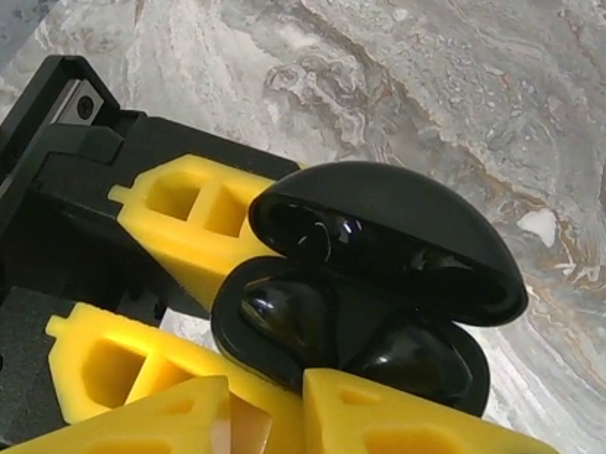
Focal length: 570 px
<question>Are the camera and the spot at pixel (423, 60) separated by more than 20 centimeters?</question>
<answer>Yes.</answer>
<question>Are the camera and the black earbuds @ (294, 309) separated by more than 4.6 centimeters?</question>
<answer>Yes.</answer>
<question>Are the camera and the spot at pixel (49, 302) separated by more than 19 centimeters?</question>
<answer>No.</answer>
